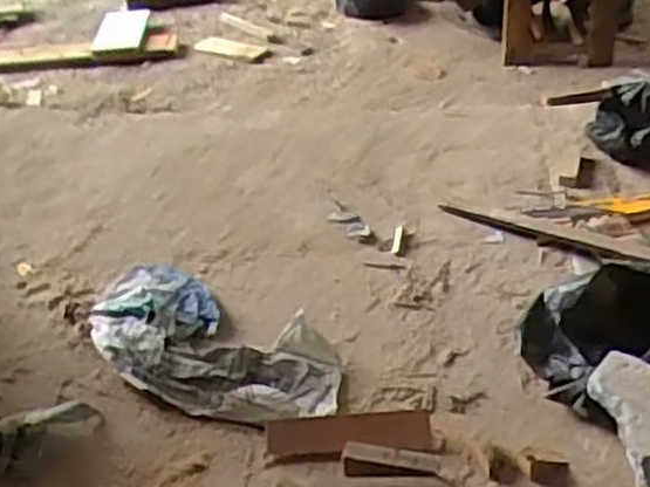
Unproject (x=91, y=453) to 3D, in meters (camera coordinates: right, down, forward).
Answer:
(-0.247, 0.223, 0.920)

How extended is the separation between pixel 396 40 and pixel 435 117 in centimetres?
35.5

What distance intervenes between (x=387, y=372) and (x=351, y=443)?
0.14 m

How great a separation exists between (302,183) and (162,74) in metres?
0.57

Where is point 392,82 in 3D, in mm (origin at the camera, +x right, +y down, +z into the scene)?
(131, -311, 1658)

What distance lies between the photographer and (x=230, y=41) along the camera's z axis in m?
1.86

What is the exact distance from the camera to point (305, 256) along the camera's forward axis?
1187 millimetres

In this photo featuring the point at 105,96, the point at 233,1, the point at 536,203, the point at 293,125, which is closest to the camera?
the point at 536,203

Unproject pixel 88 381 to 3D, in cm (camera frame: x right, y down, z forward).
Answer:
(-27.7, 16.1, 101.7)

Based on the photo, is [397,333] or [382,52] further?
[382,52]

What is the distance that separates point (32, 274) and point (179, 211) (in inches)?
9.21

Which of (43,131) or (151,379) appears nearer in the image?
(151,379)

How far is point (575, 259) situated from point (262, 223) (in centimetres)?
44.5

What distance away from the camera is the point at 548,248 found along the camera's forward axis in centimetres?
115.2

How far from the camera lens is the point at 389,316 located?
3.535 ft

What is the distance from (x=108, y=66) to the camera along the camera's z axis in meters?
1.80

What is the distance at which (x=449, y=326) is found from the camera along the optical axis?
1.06 meters

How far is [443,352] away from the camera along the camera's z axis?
3.343 feet

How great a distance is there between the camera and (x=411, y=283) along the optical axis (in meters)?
1.12

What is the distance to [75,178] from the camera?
137.6 cm

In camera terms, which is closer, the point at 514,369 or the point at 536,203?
the point at 514,369

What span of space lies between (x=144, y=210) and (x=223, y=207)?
4.63 inches

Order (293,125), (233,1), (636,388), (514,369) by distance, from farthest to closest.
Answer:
(233,1) > (293,125) > (514,369) > (636,388)
